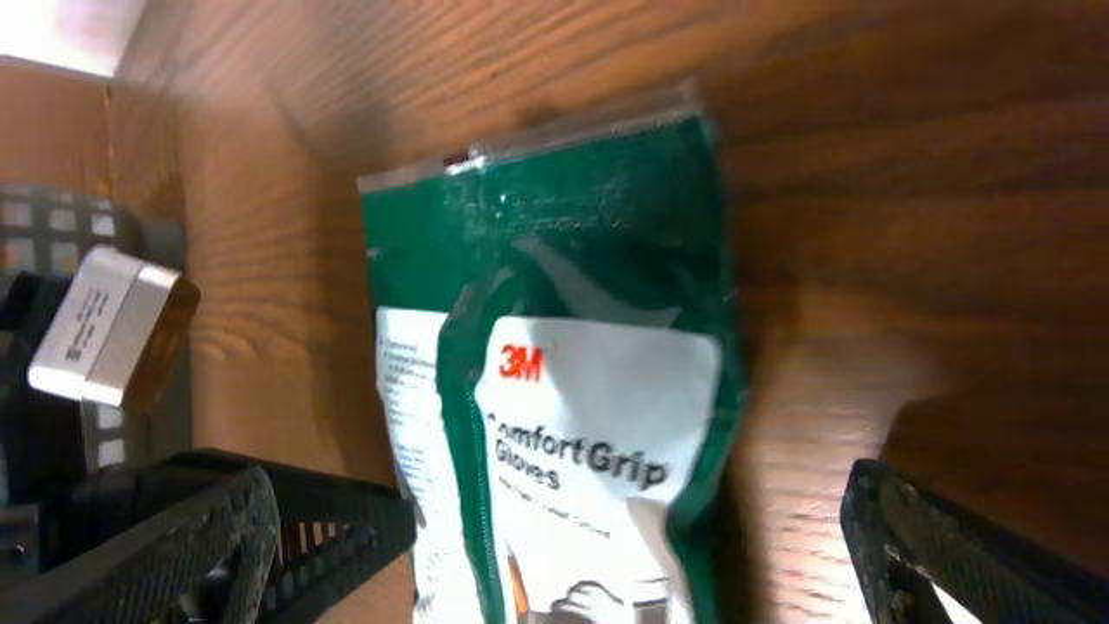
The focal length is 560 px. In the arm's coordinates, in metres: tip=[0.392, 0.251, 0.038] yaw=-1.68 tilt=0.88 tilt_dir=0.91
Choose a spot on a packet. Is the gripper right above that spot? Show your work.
Packet: pixel (551, 288)
Going straight down, the gripper lands at: (663, 474)
Error right in the image ≈ -0.030 m
Error up in the image ≈ 0.039 m
Image right, in the arm's axes = (cos(yaw), sin(yaw)) = (cos(-1.68), sin(-1.68)) = (-0.109, -0.994)
Image up, in the arm's axes = (-sin(yaw), cos(yaw)) = (0.994, -0.109)
Move = error right × image right + error up × image up = -0.030 × (-0.109, -0.994) + 0.039 × (0.994, -0.109) = (0.042, 0.026) m
New position = tip + move = (0.392, 0.251) + (0.042, 0.026) = (0.434, 0.277) m
Length of the move = √(0.042² + 0.026²) = 0.049 m
Lined up (within 0.02 m)? 0.049 ≥ 0.02, so no
